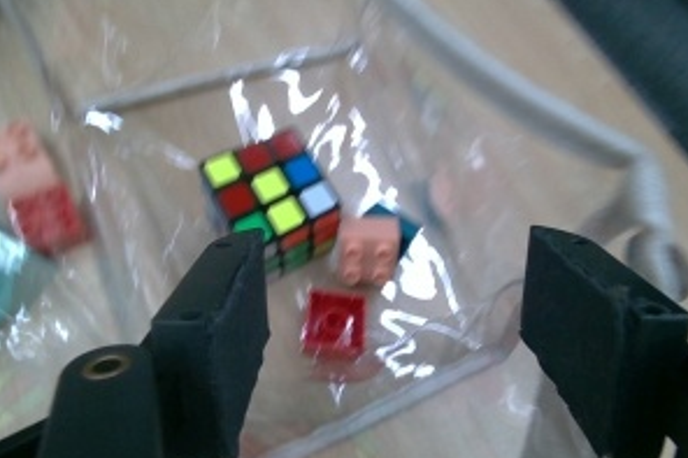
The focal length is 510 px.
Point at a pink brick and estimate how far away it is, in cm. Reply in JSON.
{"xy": [370, 252], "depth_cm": 28.1}
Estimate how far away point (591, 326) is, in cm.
7.8
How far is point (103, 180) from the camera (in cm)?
30.6
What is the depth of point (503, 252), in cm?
32.9
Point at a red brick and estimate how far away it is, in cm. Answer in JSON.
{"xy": [333, 324], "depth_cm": 27.4}
